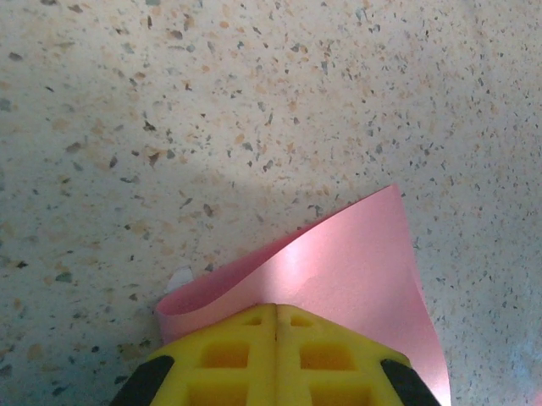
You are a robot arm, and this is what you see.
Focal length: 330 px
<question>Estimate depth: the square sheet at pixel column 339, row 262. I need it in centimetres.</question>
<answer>approximately 10.9 cm</answer>
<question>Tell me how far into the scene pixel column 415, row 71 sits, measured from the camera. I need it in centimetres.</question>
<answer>approximately 13.3 cm</answer>
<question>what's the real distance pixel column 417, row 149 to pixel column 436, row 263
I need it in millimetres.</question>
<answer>approximately 49 mm</answer>
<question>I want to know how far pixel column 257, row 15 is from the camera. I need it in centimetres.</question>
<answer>approximately 9.5 cm</answer>
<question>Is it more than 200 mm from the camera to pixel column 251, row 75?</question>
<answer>no</answer>
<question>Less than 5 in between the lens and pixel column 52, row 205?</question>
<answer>yes</answer>
